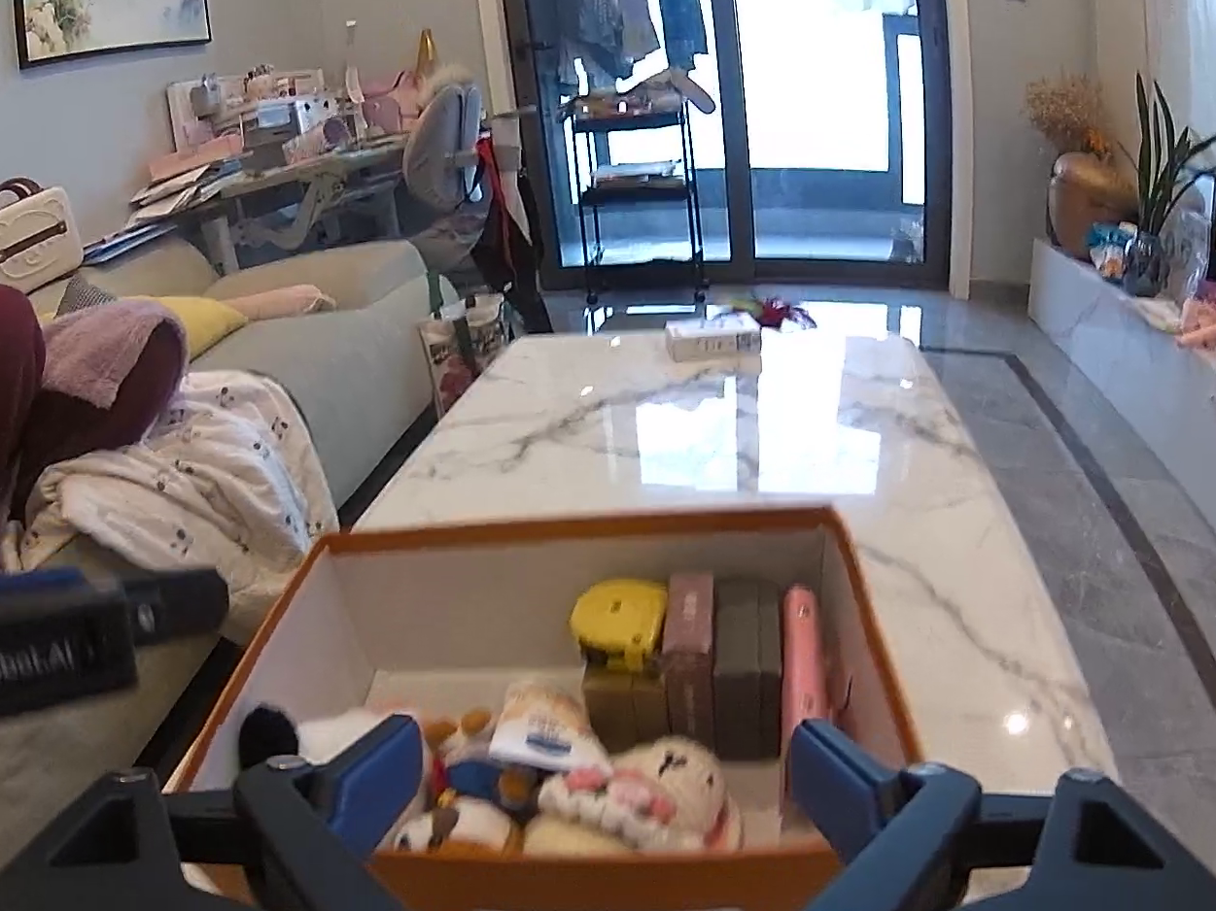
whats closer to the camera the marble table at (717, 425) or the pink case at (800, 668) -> the pink case
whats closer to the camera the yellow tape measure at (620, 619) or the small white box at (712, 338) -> the yellow tape measure
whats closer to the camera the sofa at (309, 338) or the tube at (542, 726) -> the tube
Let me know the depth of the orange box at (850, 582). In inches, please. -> around 13.6 in
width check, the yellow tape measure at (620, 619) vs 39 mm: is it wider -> yes
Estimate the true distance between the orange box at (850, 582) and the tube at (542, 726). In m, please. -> around 0.169 m
